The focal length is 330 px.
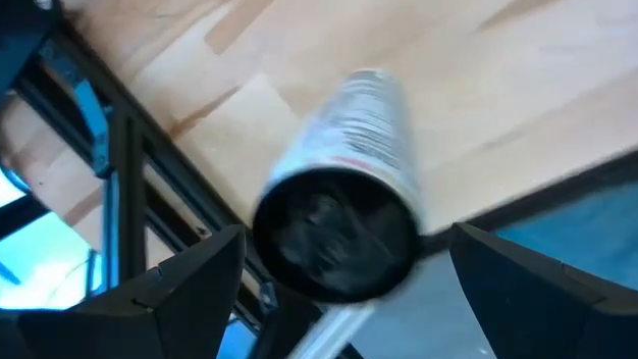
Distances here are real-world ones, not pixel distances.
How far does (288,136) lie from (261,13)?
0.087m

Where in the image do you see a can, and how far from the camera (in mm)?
(348, 190), 97 mm

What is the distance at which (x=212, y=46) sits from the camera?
0.240 metres

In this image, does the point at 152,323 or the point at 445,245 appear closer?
the point at 152,323

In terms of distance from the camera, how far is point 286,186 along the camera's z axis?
99mm

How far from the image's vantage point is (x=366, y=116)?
0.423ft

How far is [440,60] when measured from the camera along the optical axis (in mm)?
217

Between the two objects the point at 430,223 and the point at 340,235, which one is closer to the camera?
the point at 340,235

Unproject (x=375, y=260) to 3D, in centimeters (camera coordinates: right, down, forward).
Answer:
(1.8, 2.6, 10.5)

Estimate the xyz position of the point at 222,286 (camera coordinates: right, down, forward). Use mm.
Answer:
(-25, 28, 87)

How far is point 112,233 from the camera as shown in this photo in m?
0.204

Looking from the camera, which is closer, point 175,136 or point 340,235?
point 340,235

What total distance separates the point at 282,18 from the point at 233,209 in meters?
0.165

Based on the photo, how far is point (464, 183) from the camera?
0.250m

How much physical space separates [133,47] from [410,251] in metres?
0.257

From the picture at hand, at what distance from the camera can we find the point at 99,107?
0.240 meters

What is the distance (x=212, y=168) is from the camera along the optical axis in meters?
0.286

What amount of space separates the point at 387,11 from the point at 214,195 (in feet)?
0.657
